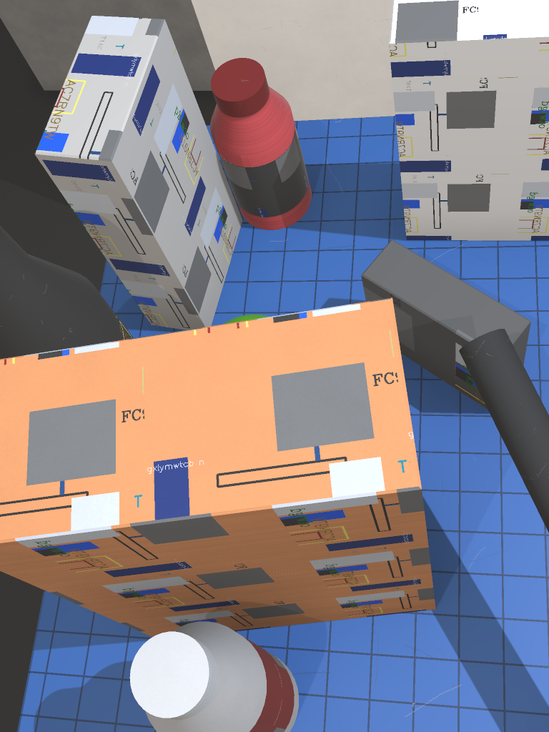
The camera sees the spot at pixel 221,635 at a depth of 36.0 cm.
The range from the camera to the box near 144,170 is 42.2 cm.
From the camera, the spot at pixel 14,657 is more distant than the spot at pixel 13,517 by 88.4 cm.
Depth comparison of the spot at pixel 131,299 and the bottle near 212,683: the farther is the spot at pixel 131,299.
